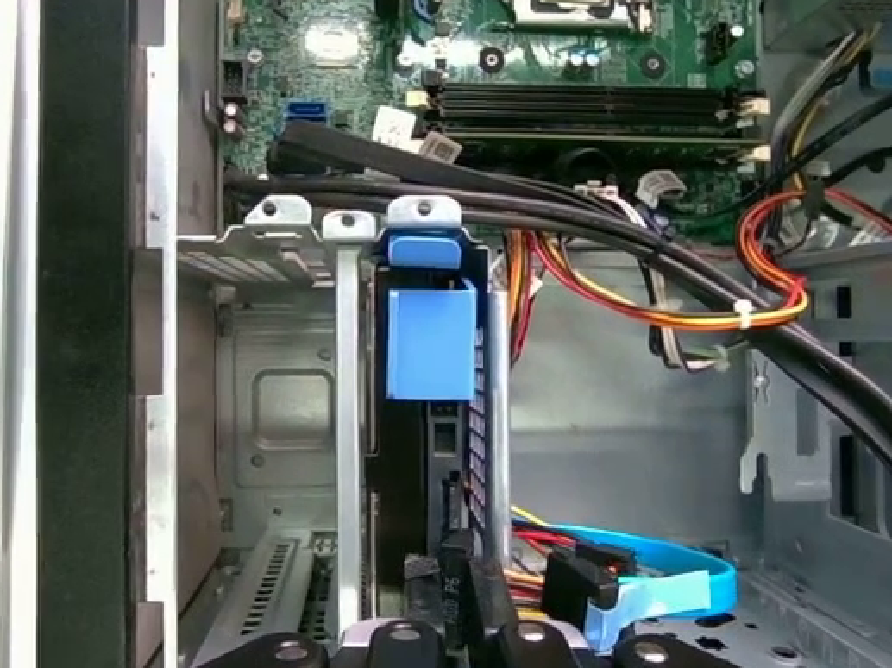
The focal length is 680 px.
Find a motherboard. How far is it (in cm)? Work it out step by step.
Location: (570, 37)
Opposite edges: (221, 56), (756, 56)
Apparent span = 756 − 221 = 535 px
Real span ≈ 24.5 cm
Depth = focal length × real span / apparent span = 680 × 24.5 / 535 = 31.1 cm
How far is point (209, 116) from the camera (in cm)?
28.2
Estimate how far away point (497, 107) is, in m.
0.295
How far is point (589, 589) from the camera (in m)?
0.133
